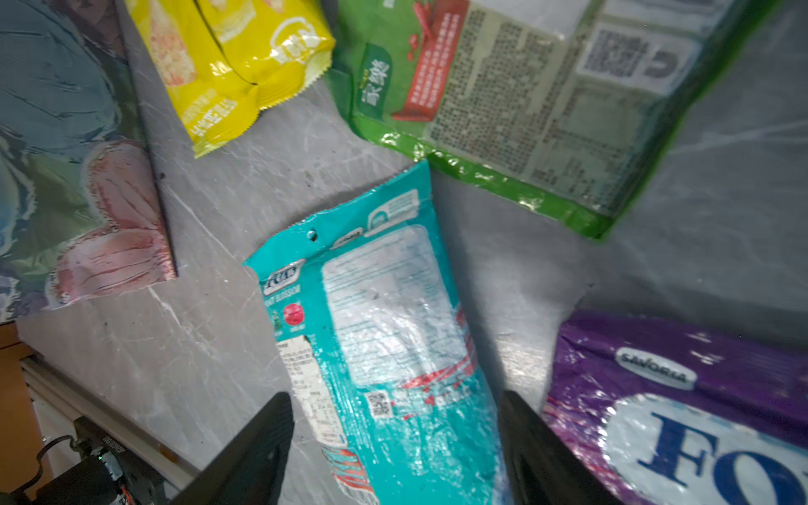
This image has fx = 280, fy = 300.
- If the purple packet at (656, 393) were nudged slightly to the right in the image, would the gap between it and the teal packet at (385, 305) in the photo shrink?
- No.
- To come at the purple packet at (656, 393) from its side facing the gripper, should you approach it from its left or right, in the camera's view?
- Left.
